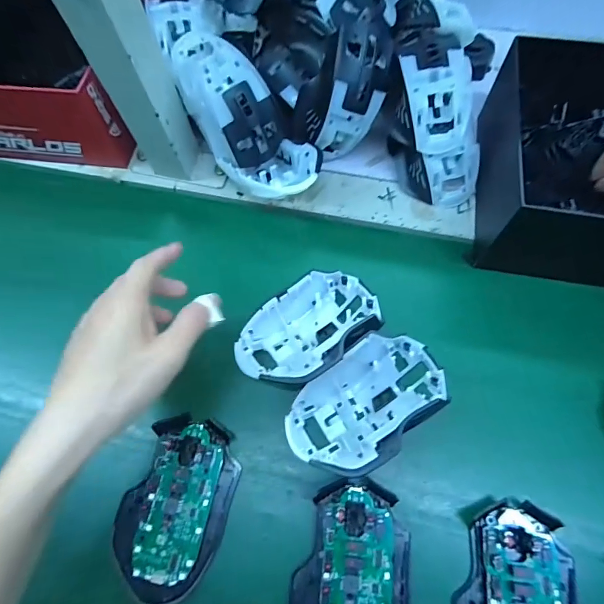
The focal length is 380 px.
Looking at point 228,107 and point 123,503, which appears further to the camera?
point 228,107

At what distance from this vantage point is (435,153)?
1.092 feet

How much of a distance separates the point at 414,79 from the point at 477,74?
6.34 inches

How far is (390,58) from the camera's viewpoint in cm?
32.7

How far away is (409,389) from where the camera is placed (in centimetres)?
28.4

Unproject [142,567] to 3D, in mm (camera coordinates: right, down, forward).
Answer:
(-106, 177, 256)

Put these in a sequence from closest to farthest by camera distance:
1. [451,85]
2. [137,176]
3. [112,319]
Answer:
[112,319] → [451,85] → [137,176]

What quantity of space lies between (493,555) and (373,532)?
7.7 cm

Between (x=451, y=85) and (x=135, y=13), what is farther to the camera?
(x=451, y=85)

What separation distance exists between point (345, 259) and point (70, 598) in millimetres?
327

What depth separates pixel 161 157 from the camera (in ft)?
1.17

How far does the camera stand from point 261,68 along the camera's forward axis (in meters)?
0.36

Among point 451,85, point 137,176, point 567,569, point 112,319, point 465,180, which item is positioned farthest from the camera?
point 137,176

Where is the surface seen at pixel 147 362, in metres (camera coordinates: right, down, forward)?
(-0.088, 0.034, 0.218)

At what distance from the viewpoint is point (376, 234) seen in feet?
1.18

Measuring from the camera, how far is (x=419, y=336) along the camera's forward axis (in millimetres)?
373

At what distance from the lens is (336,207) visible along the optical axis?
365mm

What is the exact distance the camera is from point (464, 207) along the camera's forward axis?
1.186 feet

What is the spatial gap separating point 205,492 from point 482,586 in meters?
0.19

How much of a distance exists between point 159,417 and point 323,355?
149 mm

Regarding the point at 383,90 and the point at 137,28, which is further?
the point at 383,90

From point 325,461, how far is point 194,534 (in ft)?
0.34

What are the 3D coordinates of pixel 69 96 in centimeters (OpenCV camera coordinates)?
(-19.1, -16.9, 31.6)
